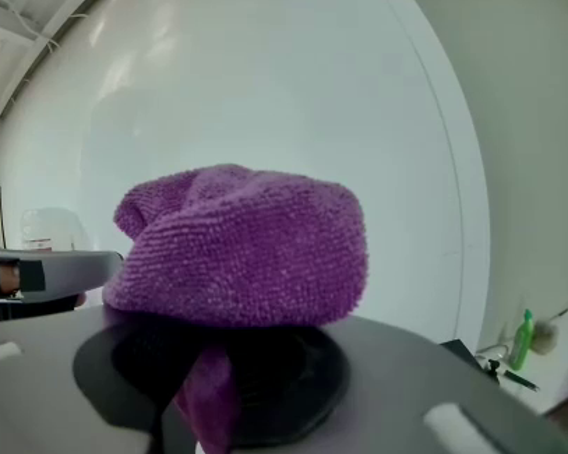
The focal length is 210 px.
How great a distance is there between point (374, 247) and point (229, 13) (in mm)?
902

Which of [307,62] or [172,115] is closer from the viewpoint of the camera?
[307,62]

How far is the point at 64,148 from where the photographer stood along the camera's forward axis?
71.7 cm

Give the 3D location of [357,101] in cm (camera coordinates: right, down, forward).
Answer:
(21.7, -32.6, 51.6)

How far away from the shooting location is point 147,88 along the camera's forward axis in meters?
0.590

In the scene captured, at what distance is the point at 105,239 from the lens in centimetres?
73.5

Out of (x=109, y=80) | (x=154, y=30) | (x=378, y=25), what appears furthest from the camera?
(x=109, y=80)

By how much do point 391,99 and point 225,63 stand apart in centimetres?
52.1

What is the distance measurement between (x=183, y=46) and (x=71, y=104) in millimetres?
847

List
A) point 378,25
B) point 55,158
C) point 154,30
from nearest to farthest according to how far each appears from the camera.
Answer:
point 378,25
point 154,30
point 55,158

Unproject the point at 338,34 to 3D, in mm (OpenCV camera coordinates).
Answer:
(201, -549, 482)

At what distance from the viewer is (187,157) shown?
612 millimetres

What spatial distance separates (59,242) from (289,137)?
1.194 meters

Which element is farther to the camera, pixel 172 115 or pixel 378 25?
pixel 172 115

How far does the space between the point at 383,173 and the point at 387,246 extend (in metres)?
0.188

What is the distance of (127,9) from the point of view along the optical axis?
52.7 centimetres

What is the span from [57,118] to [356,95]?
63.88 inches

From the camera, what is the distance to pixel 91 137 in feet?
2.200

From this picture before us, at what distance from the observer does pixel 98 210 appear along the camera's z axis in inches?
28.34

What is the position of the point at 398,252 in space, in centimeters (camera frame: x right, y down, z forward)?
(30.7, 7.3, 57.1)

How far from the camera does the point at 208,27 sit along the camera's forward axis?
51.8 cm

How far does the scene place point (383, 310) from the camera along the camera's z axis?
0.601 m

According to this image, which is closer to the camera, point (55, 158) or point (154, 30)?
point (154, 30)
